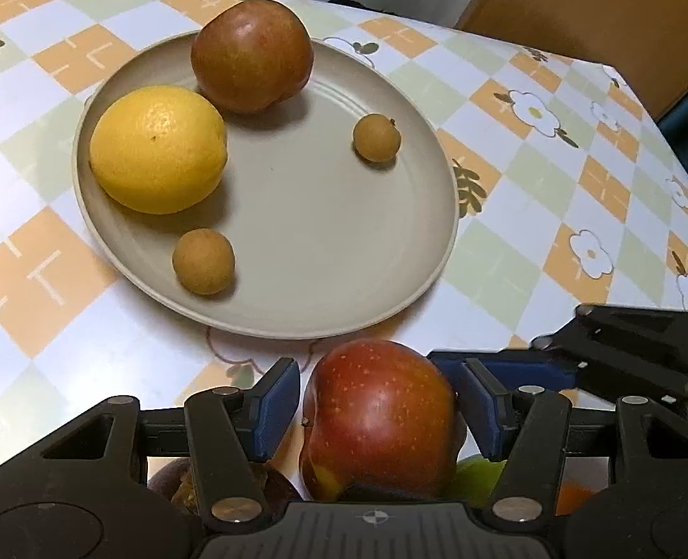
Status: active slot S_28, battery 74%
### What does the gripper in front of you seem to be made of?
It seems to be made mostly of black plastic, with metal screws.

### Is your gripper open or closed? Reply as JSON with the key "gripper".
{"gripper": "open"}

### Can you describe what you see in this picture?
A black gripper with blue pads is around a red fruit, with other fruit partly visible beneath it, and beyond it a beige plate holds a yellow lemon-like fruit, a reddish-brown round fruit and two small tan ones on a checked, flowered surface.

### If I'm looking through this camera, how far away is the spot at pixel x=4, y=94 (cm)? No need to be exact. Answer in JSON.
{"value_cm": 21}

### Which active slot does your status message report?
Slot S_28

